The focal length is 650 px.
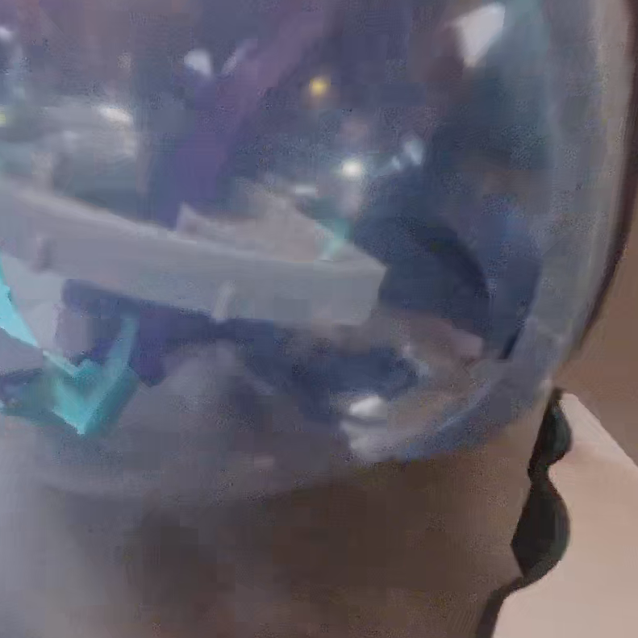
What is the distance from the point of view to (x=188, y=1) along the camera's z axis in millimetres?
70

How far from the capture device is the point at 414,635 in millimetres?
166

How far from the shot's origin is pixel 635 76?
83 millimetres

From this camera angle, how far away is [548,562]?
9.1 centimetres

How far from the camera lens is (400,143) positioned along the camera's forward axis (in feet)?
0.301

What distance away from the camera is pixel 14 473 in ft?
0.513

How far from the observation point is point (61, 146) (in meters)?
0.072
